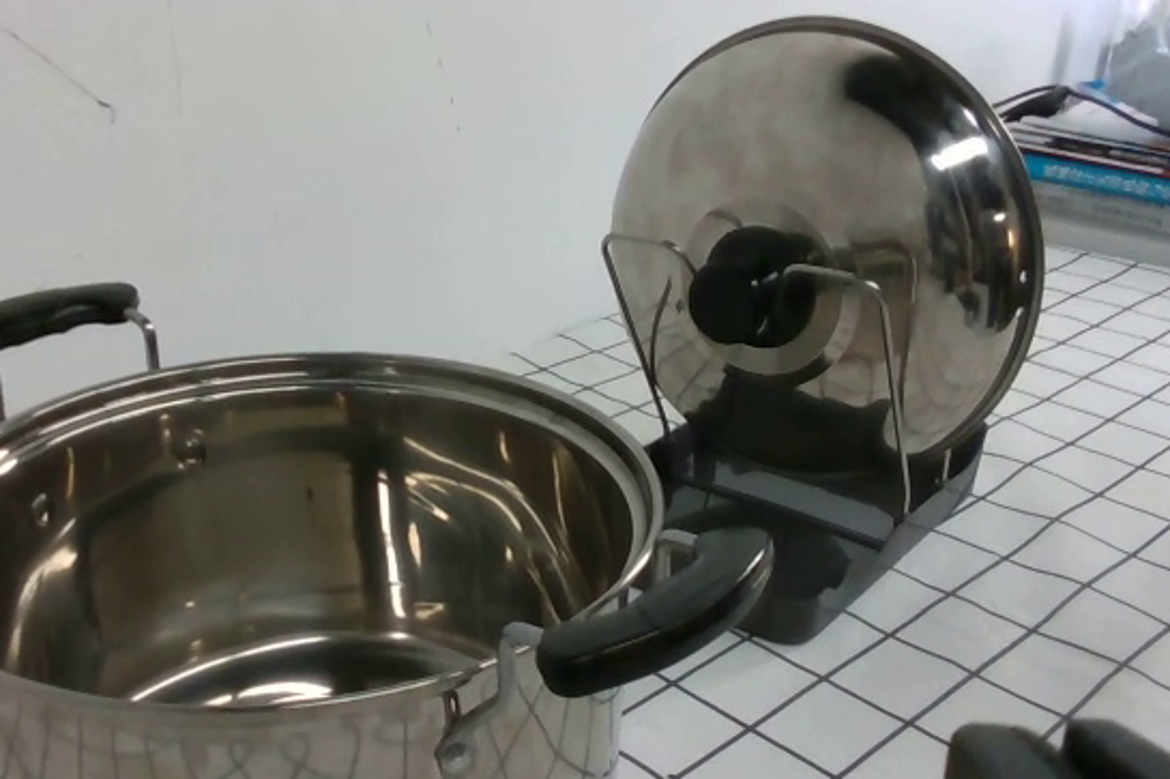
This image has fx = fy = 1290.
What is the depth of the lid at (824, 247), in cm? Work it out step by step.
Real size ≈ 19.6 cm
Opposite edges: (783, 22), (864, 461)
Size in the image = sqrt((864 - 783)^2 + (461 - 22)^2) = 446 px
Depth = focal length * real size / size in the image = 1290 * 19.6 / 446 = 56.7 cm
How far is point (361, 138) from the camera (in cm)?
69.0
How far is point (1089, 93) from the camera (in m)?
1.20
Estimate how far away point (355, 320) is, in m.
0.74
